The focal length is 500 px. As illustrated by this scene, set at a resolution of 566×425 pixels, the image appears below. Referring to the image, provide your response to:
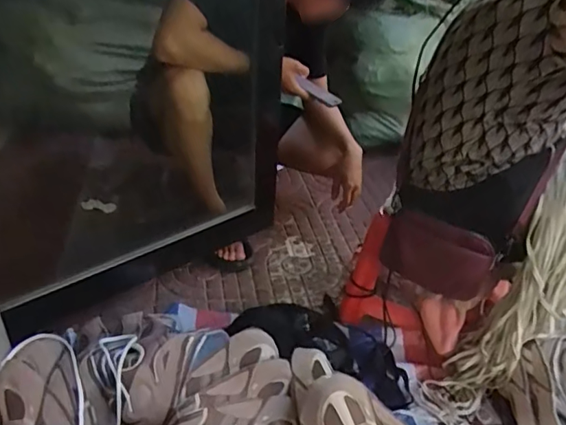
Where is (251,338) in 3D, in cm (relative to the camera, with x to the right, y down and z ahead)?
(-5.8, 22.9, 91.6)

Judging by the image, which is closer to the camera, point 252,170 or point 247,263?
point 247,263

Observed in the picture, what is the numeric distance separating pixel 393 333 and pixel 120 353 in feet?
1.902

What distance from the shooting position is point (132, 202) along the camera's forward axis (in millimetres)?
1589

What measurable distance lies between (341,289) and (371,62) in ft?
3.725

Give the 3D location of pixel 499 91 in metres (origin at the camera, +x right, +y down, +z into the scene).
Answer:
(0.352, -0.197, 0.856)

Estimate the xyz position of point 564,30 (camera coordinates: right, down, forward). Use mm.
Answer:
(398, -258, 755)

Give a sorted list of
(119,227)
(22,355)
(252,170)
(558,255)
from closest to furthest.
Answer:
(22,355), (558,255), (119,227), (252,170)

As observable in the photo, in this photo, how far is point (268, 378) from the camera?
0.863 meters

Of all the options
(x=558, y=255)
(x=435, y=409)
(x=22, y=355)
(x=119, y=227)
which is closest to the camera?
(x=22, y=355)

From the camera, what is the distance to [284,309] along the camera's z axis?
115.7 cm

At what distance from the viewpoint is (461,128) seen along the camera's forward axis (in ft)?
2.984

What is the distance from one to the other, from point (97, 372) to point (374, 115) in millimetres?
1675

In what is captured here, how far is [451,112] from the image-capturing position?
911 millimetres

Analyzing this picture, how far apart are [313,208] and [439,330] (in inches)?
29.89

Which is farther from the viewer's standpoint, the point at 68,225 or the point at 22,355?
the point at 68,225

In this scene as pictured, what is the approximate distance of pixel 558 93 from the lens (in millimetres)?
842

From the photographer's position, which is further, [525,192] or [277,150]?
[277,150]

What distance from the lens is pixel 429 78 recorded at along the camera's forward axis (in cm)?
95.0

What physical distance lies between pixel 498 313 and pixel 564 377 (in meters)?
0.157

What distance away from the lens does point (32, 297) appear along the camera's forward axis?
990 millimetres

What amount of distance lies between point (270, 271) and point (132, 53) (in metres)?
1.049

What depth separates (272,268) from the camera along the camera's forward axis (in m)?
1.389
